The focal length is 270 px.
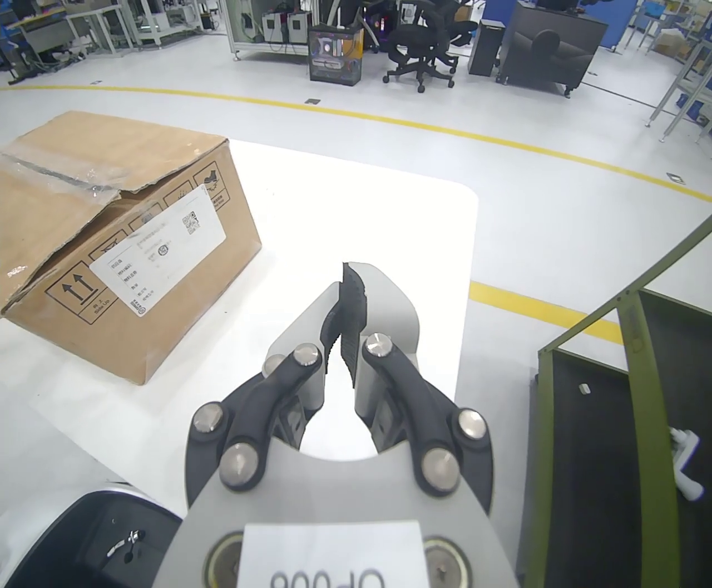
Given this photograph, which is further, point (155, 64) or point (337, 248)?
point (155, 64)

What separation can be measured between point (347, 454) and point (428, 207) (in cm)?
40.0

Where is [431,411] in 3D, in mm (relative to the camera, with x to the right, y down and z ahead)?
(23, 33, 70)

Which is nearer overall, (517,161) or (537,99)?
(517,161)

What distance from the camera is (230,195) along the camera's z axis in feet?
1.05

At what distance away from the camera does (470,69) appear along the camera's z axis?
280.9 centimetres

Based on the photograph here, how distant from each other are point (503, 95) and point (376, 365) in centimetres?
343.5

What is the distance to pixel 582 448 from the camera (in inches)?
26.75

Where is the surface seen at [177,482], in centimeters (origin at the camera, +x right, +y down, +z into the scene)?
(-15.6, 18.3, 24.2)

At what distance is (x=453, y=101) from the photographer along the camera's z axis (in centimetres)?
233.1

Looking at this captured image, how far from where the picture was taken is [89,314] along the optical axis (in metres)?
0.22

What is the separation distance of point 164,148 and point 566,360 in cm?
112.5

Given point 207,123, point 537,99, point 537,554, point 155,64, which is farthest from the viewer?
point 155,64

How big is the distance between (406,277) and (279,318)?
18.4 cm

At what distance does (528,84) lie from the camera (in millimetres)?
2681

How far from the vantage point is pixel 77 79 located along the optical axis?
283.6cm

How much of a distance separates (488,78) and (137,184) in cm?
383.0

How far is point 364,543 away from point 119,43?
586.6 centimetres

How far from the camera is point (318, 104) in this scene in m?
2.24

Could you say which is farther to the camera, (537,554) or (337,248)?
(537,554)

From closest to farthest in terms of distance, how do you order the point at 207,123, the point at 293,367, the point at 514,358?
1. the point at 293,367
2. the point at 514,358
3. the point at 207,123

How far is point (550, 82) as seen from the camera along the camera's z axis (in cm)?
275.2

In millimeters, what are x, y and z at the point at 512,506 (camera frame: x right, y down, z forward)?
(478, 621, 706)
